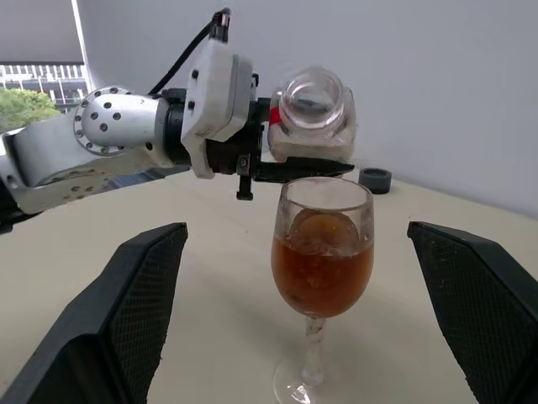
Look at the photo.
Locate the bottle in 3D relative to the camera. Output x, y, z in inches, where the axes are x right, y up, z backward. (1.1, 1.9, -8.0)
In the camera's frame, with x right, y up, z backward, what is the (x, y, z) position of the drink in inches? (1.3, -1.4, -7.8)
